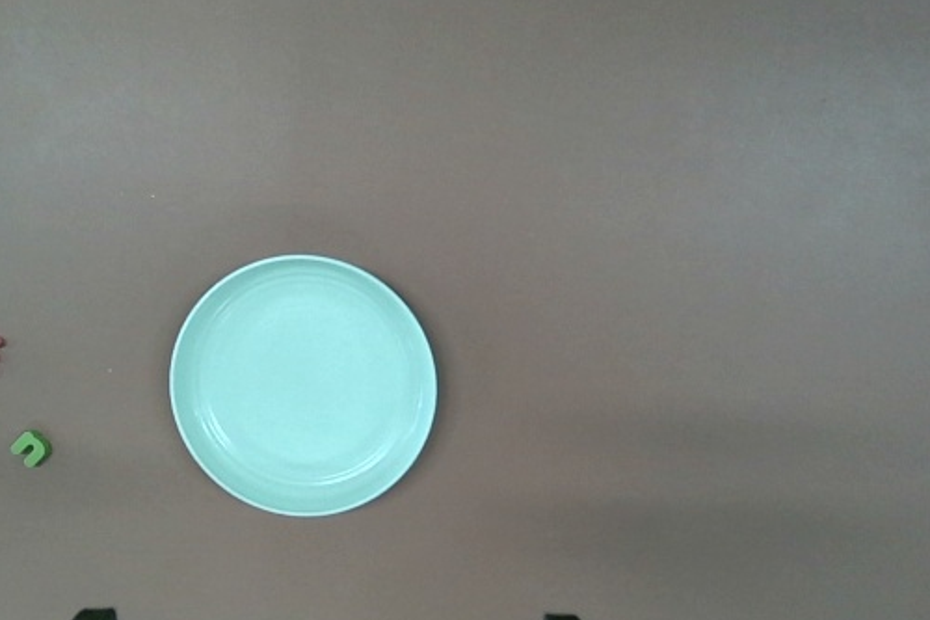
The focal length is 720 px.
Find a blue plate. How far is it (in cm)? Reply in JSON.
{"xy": [302, 378], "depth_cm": 55.1}
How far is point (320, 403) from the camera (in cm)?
55.4
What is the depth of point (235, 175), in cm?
53.1
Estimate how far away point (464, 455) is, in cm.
56.3
